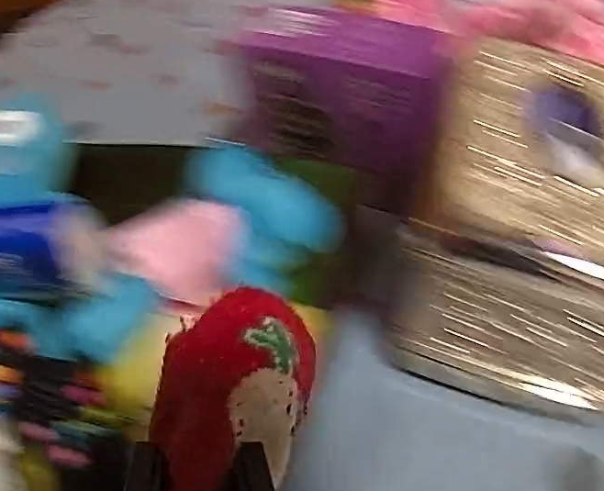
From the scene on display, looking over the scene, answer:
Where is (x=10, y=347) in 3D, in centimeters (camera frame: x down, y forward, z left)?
(4.5, 23.0, 13.2)

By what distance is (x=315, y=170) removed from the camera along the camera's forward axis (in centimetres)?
30.8

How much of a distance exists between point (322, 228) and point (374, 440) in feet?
0.36

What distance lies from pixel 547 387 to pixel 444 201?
96 mm

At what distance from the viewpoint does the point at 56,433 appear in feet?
0.72

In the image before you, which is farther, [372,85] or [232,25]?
[232,25]

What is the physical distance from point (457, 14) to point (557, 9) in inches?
4.47

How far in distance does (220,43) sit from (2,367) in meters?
0.42

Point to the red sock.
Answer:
(227, 403)

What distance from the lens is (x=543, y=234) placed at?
0.636ft

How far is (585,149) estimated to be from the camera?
0.731ft

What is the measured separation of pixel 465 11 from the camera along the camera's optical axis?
0.38 meters

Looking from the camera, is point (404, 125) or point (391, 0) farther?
point (391, 0)

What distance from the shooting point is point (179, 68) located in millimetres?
525

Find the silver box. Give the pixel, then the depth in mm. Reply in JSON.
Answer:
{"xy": [542, 237], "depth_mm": 193}

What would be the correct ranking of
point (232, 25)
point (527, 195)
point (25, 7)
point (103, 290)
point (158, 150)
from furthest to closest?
point (25, 7) > point (232, 25) > point (158, 150) > point (103, 290) > point (527, 195)

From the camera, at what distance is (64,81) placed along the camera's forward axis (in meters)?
0.56

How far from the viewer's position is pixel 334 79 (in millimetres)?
303

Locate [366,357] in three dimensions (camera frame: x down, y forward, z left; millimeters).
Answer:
(56, 281, -34)
